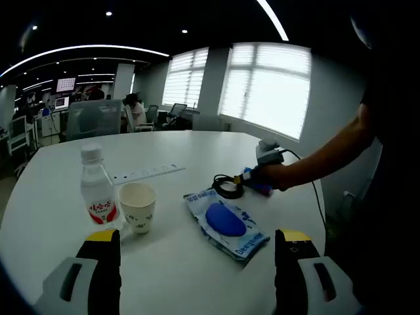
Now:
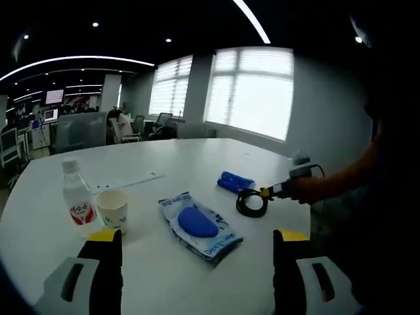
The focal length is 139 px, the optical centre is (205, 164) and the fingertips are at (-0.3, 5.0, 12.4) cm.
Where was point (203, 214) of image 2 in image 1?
[230, 212]
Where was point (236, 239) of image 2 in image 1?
[264, 239]
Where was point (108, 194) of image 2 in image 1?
[132, 188]
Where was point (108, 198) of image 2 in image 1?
[133, 193]
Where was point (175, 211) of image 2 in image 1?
[202, 207]
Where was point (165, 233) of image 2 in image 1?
[192, 230]
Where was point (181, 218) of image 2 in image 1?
[209, 215]
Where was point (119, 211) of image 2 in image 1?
[147, 209]
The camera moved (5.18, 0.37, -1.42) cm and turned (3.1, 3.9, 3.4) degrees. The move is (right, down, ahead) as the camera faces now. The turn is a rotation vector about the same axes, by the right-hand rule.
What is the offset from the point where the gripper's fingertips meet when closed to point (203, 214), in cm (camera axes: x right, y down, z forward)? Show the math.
Same point in image 1: (230, 212)
Lens distortion: too large to triangulate
Depth ~ 32.9 cm
Right of the camera ~ -0.5 cm
Down from the camera ~ 12.5 cm
Offset = (right, down, depth) - fingertips = (-0.5, 12.5, 32.9) - (-0.3, 5.0, 12.4) = (-0.2, 7.5, 20.5) cm
Between the fingers? no
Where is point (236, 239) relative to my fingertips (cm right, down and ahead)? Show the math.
Same point in image 1: (264, 239)
Lens distortion: too large to triangulate
Depth ~ 26.2 cm
Right of the camera ~ 6.8 cm
Down from the camera ~ 16.1 cm
Offset = (right, down, depth) - fingertips = (6.8, 16.1, 26.2) - (-0.3, 5.0, 12.4) = (7.1, 11.1, 13.8) cm
Between the fingers? no
